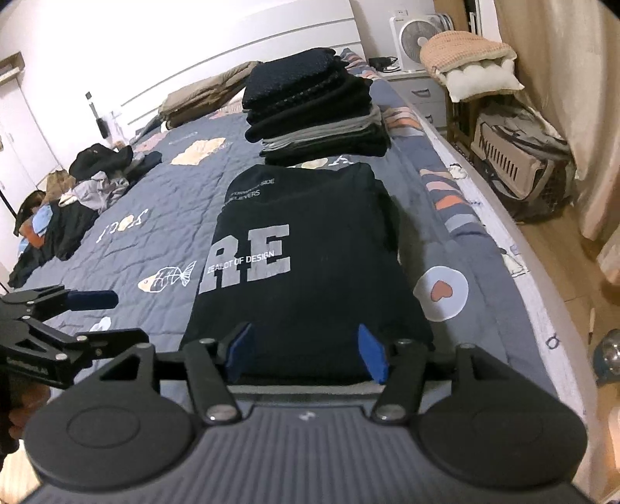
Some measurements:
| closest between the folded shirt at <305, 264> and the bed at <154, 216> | the folded shirt |
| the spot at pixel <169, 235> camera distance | 57.5 cm |
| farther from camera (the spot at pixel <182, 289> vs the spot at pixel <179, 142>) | the spot at pixel <179, 142> |
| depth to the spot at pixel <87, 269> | 61.4 cm |
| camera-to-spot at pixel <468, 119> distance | 104.7 cm |
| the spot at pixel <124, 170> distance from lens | 94.0 cm |
